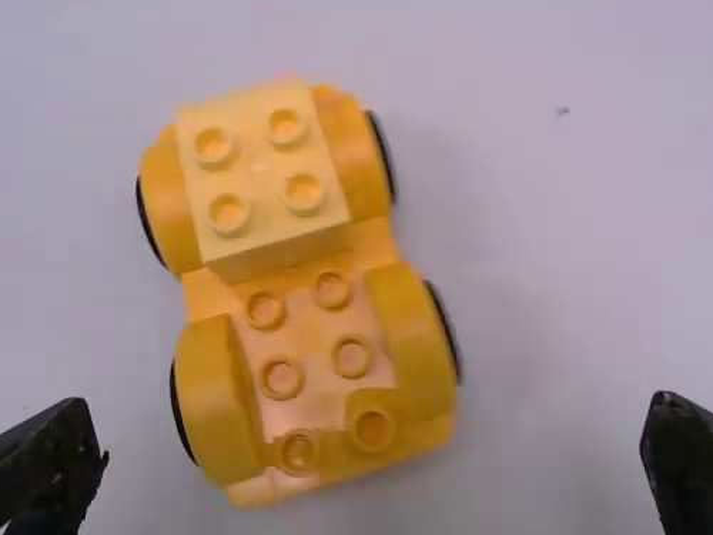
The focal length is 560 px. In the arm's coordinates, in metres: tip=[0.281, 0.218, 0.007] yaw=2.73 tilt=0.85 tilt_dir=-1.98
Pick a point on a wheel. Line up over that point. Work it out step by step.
Wheel: pixel (432, 293)
Where the gripper would land: (371, 432)
Gap right in the image: about 0.015 m
Gap up in the image: about 0.031 m
Image right, in the arm's axes = (cos(yaw), sin(yaw)) = (cos(2.73), sin(2.73)) = (-0.916, 0.400)
Image up, in the arm's axes = (-sin(yaw), cos(yaw)) = (-0.400, -0.916)
Move = gap right * image right + gap up * image up = 0.015 * (-0.916, 0.400) + 0.031 * (-0.400, -0.916) = (-0.026, -0.022) m
New position = tip + move = (0.281, 0.218) + (-0.026, -0.022) = (0.255, 0.196) m
Length of the move = sqrt((-0.026)^2 + (-0.022)^2) = 0.034 m
Lined up already (within 0.02 m)? 0.034 >= 0.02, so no
